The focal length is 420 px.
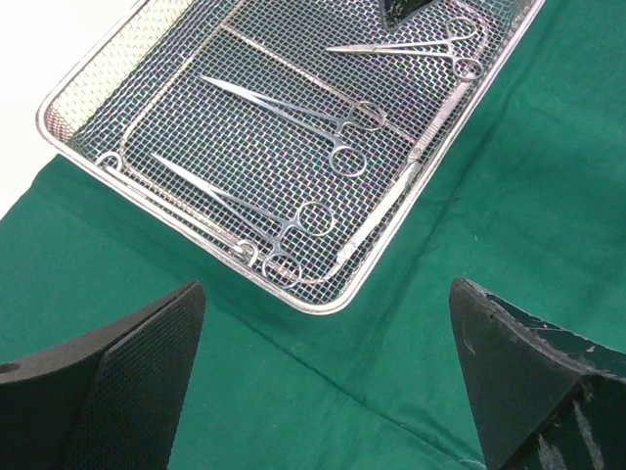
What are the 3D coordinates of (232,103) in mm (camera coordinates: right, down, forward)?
(-70, -114, 369)

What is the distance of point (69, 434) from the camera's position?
72mm

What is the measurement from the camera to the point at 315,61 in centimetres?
37.9

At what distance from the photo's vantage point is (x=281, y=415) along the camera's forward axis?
1.003 feet

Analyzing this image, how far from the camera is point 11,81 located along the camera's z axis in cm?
37.5

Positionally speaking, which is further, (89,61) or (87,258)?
(87,258)

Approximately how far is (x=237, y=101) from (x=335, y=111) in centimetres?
8.5

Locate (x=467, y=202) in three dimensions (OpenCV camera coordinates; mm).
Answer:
(129, -27, 348)

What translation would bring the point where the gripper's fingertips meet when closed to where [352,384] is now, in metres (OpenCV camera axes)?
(0.024, 0.091, 0.162)

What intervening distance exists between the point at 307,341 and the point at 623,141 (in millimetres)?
329

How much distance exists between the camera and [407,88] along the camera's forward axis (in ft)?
1.222

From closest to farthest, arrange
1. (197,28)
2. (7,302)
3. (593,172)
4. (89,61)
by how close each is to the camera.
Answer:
(89,61) → (7,302) → (593,172) → (197,28)

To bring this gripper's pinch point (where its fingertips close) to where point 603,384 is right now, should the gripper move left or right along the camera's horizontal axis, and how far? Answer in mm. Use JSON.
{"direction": "right", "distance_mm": 41}

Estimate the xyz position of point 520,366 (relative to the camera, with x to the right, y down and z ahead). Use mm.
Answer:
(47, 30, 93)

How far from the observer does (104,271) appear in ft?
1.086

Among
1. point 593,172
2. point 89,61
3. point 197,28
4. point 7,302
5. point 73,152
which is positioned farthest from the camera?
point 197,28

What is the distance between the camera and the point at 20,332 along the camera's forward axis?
0.319 meters

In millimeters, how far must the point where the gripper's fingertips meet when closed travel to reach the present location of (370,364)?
186

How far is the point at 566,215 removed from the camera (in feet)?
1.137

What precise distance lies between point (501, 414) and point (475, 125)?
1.026ft

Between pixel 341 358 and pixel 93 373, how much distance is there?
253mm

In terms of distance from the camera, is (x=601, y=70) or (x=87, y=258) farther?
(x=601, y=70)

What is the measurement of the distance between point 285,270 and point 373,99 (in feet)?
0.554

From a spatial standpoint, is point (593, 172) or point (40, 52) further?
point (40, 52)

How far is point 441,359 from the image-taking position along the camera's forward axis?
1.037 feet

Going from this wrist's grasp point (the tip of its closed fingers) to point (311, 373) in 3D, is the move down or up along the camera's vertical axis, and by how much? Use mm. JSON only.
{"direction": "down", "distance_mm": 83}

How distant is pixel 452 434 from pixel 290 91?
11.96 inches
